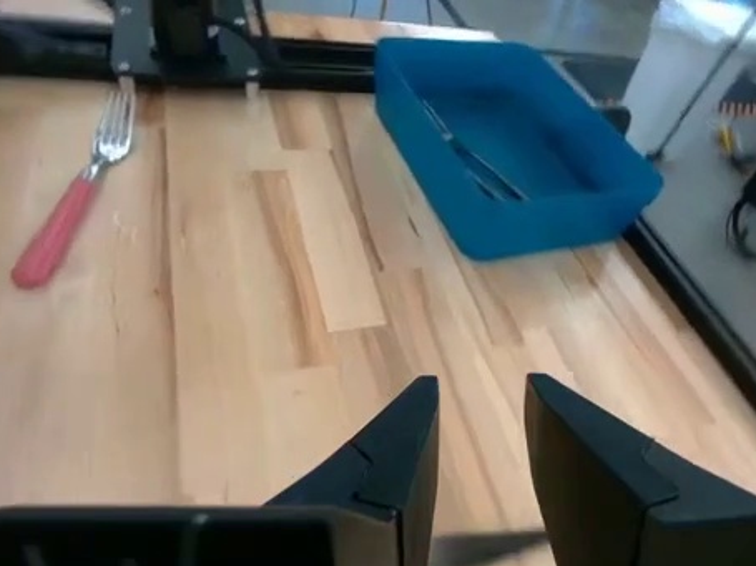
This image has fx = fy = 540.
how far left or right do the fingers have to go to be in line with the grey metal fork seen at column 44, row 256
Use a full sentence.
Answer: I need to move sideways to line up with the grey metal fork seen at column 44, row 256, and the move is 26 cm to the left.
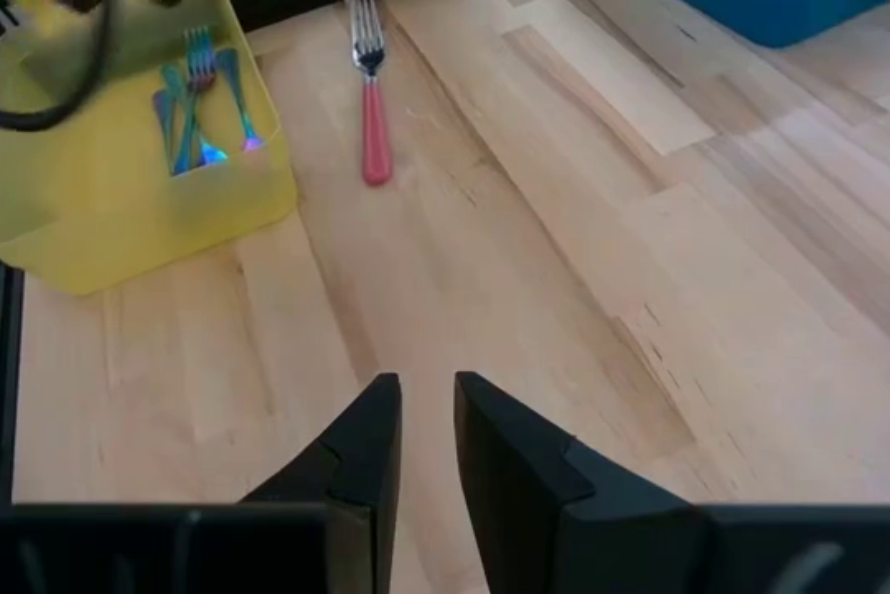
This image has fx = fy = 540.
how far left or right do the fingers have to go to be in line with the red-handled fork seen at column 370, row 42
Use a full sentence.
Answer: I need to move sideways to line up with the red-handled fork seen at column 370, row 42, and the move is 2 cm to the left.
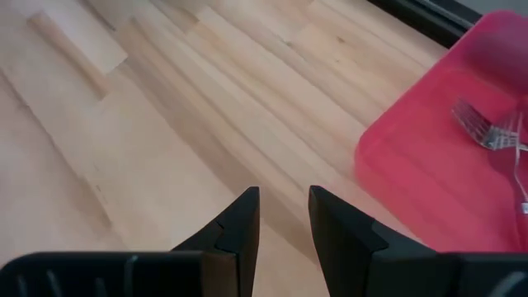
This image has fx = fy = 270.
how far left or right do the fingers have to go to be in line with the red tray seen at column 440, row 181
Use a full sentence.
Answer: I need to move sideways to line up with the red tray seen at column 440, row 181, and the move is 16 cm to the right.
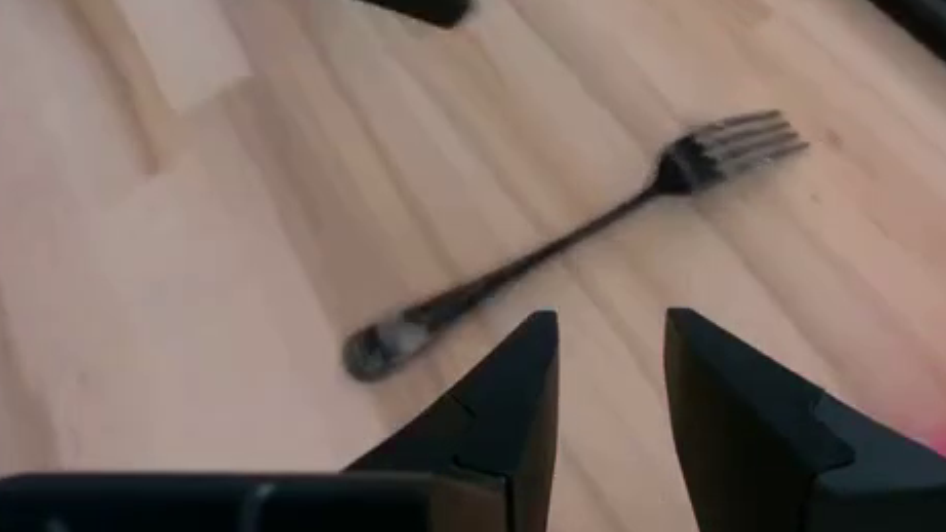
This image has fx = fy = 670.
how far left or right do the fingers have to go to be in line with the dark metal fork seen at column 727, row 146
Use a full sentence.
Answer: I need to move sideways to line up with the dark metal fork seen at column 727, row 146, and the move is 6 cm to the right.
